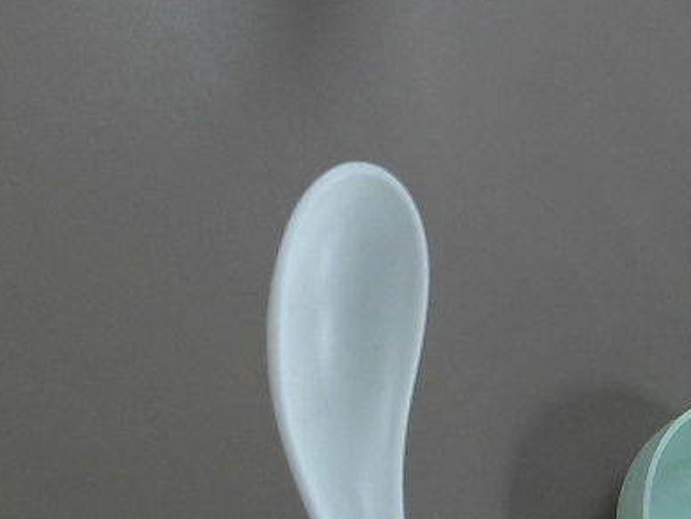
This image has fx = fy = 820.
### From the camera's point of view, is the point at column 574, row 289 more than 30 inches away?
no

### From the camera's point of view, is the point at column 64, row 160 more than 9 inches away?
yes

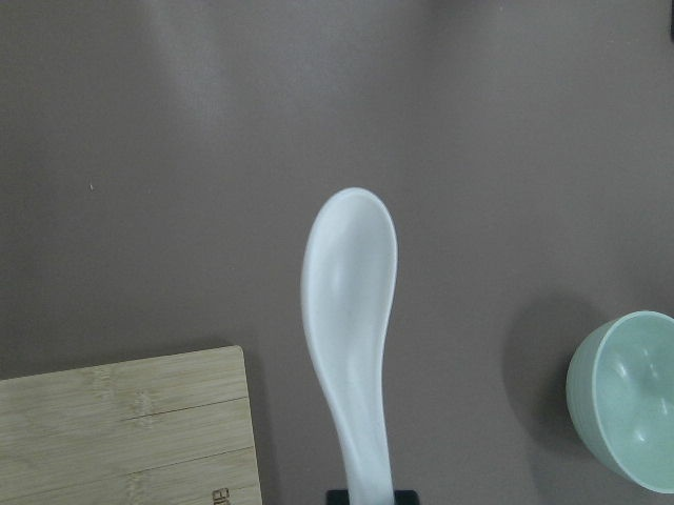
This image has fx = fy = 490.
### From the camera's point of view, is the point at column 469, row 36 more than 7.8 inches away?
yes

### From the camera's point of view, is the point at column 16, row 45 more than 25 inches away?
no

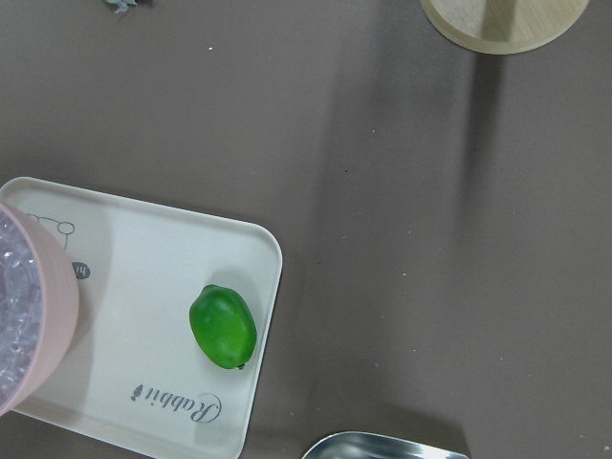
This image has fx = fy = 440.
### From the camera's point of view, is the point at column 85, row 237 more than 30 inches away?
no

### From the camera's point of view, is the point at column 105, row 279 more than 10 inches away?
yes

